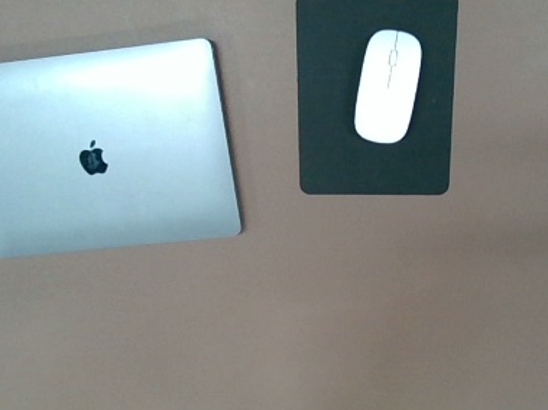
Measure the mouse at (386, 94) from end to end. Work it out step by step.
Real size: about 11.2 cm
Edge pixels: (379, 141), (397, 30)
Size in the image = sqrt((397 - 379)^2 + (141 - 30)^2) = 112 px
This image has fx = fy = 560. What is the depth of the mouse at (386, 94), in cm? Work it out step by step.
Depth = focal length * real size / size in the image = 560 * 11.2 / 112 = 56.0 cm
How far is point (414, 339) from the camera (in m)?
0.676
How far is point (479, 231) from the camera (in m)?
0.635
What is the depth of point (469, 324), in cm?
66.8
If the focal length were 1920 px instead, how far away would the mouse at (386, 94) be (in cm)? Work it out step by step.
Depth = focal length * real size / size in the image = 1920 * 11.2 / 112 = 192.0 cm
